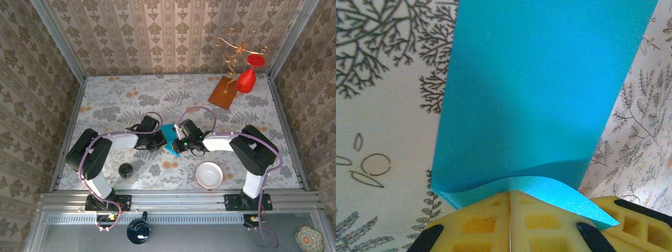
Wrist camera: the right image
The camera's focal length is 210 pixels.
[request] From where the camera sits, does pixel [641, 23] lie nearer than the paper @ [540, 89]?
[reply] No
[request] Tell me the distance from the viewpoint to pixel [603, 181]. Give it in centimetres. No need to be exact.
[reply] 16 cm, roughly.
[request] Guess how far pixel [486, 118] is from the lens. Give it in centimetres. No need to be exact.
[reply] It's 7 cm away.
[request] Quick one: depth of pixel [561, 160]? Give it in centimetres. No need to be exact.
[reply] The depth is 11 cm.
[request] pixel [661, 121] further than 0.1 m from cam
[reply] Yes
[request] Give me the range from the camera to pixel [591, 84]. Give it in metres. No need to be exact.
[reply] I'd estimate 0.10 m.
